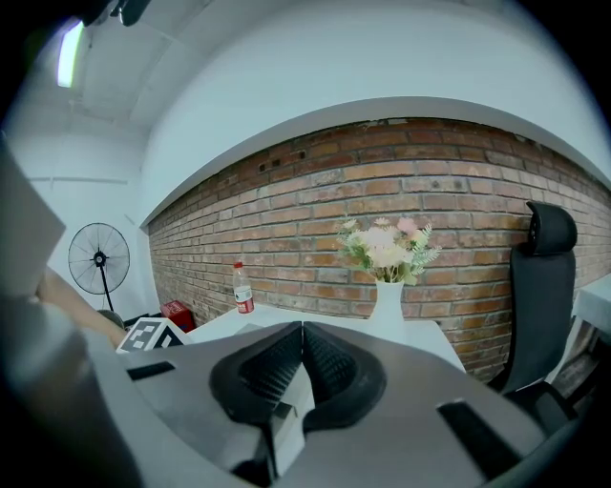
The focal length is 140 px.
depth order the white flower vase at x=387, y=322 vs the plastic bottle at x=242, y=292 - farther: The plastic bottle.
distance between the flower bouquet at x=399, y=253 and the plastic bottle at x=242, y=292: 48 cm.
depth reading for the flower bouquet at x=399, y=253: 23 cm.
